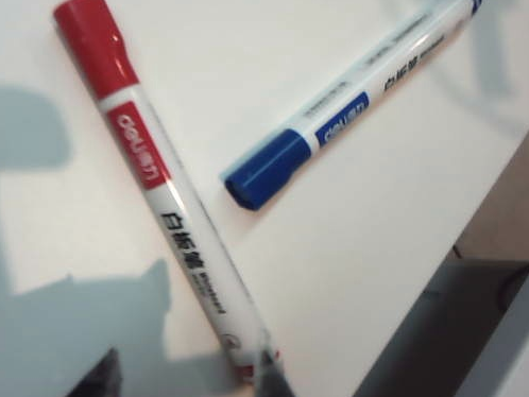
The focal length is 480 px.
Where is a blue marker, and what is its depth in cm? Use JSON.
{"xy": [253, 184], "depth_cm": 16.7}
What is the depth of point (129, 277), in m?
0.161
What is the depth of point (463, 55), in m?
0.225
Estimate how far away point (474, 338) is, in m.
0.301
